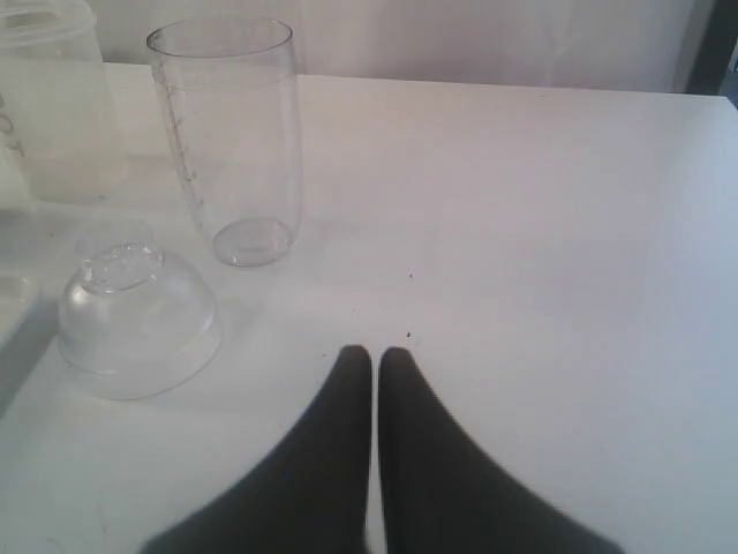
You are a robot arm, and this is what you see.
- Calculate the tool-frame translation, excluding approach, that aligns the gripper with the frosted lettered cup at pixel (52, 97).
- left by 23.7 centimetres, up by 3.3 centimetres
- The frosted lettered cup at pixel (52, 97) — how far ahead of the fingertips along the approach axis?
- about 35.4 centimetres
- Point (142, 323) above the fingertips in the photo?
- yes
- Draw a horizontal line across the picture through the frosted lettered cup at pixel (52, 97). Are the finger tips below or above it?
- below
